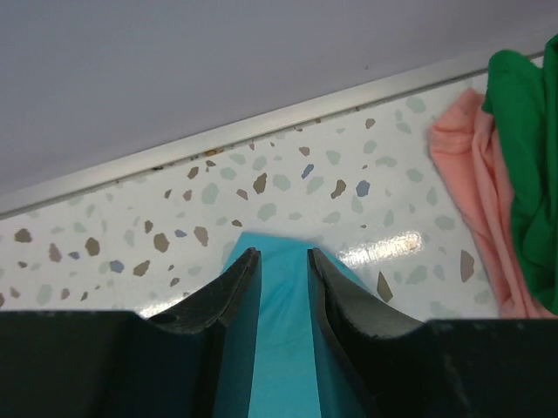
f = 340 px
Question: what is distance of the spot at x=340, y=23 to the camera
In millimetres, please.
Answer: Close to 256 millimetres.

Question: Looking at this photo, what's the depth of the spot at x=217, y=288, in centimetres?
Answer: Around 9.7 centimetres.

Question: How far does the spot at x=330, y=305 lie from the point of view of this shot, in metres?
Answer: About 0.086 metres from the camera.

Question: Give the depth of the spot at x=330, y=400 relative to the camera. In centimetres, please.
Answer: About 8.0 centimetres.

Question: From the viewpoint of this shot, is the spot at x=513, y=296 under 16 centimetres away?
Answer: No

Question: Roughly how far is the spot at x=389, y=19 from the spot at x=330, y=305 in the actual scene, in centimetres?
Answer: Roughly 26.2 centimetres.

